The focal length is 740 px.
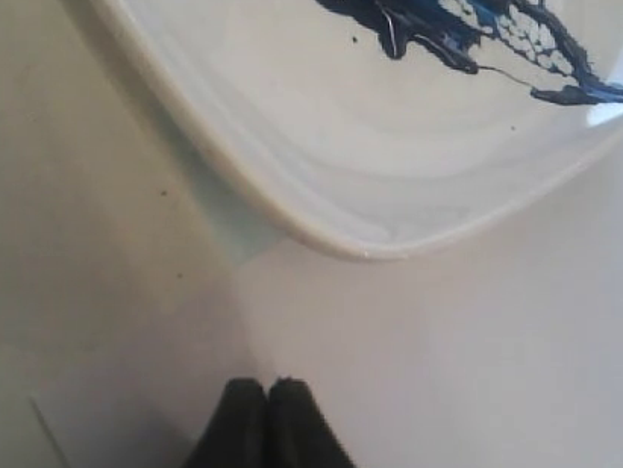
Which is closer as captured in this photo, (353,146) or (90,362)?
(90,362)

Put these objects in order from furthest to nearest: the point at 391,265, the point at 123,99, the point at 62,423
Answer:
the point at 391,265
the point at 123,99
the point at 62,423

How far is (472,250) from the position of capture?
18.5cm

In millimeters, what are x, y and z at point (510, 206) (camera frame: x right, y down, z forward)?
(40, -5, 153)

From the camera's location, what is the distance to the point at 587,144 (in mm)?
194

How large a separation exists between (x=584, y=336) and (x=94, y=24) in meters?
0.148

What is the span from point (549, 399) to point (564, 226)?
5.2cm

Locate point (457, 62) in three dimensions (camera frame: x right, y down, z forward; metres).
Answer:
(0.034, -0.040, 0.177)

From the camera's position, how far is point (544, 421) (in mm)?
183

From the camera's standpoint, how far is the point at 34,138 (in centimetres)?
11.9

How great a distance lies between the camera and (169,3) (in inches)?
4.85

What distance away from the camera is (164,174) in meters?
0.133

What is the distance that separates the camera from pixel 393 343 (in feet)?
0.518

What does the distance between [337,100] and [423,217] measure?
0.091 feet

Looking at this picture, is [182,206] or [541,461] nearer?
[182,206]

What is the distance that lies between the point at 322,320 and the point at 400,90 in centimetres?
5.1

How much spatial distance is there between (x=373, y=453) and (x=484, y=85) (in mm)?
91

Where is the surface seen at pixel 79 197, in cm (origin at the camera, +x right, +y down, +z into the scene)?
(-3.8, -0.6, 12.1)

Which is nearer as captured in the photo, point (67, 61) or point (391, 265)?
point (67, 61)

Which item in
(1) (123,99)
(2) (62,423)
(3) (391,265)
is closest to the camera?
(2) (62,423)

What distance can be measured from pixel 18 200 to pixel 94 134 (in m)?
0.019

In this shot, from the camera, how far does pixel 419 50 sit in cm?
16.7

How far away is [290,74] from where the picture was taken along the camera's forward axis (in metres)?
0.136
